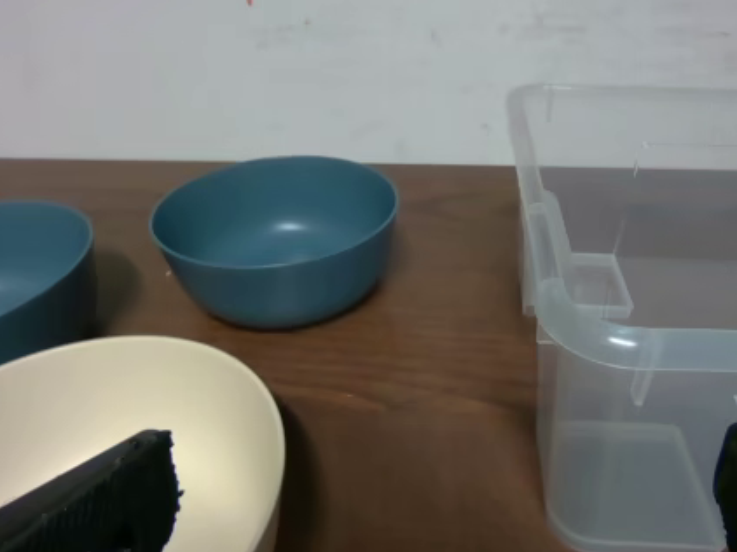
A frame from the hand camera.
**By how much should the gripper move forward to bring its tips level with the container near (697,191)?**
0.318 metres.

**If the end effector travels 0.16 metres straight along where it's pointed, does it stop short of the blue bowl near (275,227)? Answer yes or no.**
Yes.

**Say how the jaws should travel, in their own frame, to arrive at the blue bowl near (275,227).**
0.133 metres to the left / 0.113 metres down / 0.360 metres forward.

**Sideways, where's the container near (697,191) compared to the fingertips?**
0.190 metres to the right.

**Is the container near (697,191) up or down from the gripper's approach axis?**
Down.

